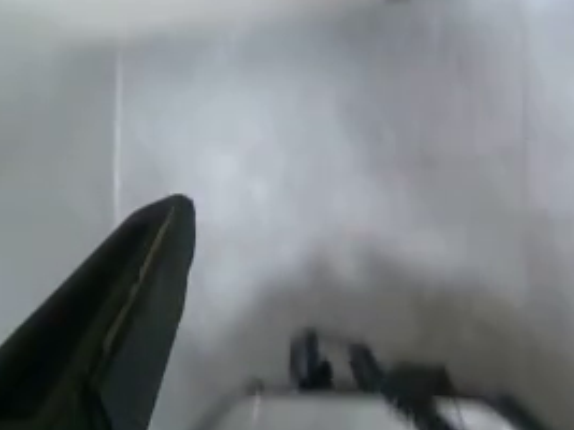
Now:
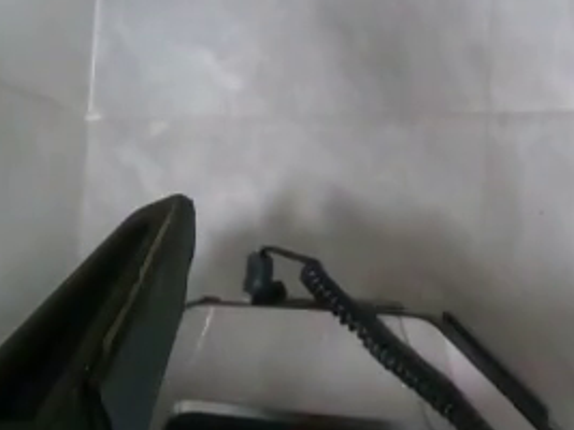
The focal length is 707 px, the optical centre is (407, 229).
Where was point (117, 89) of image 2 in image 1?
[141, 199]
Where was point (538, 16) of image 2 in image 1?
[572, 110]
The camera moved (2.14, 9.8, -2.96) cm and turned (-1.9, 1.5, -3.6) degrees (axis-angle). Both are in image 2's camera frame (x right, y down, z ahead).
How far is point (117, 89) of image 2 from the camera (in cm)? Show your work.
Match in image 1: (141, 199)
Lens distortion: small
Without the rotation = (141, 199) rotated by (1.9, -1.5, 3.6) degrees = (122, 158)
Shift in y = 158 - 89 = 69 px
Pixels from centre = 158 - 229 = -71 px
Depth = (focal length × move down - pixels from centre × move ahead) / shift = (707 × 9.8 - (-71) × (-2.96)) / 69 = (6928.6 - 210.16) / 69 = 6718.44 / 69 = 97.4 cm
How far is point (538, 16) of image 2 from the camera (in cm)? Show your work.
Match in image 1: (572, 110)
Lens distortion: small
Without the rotation = (572, 110) rotated by (1.9, -1.5, 3.6) degrees = (561, 97)
Shift in y = 97 - 16 = 81 px
Pixels from centre = 97 - 229 = -132 px
Depth = (focal length × move down - pixels from centre × move ahead) / shift = (707 × 9.8 - (-132) × (-2.96)) / 81 = (6928.6 - 390.72) / 81 = 6537.88 / 81 = 80.7 cm
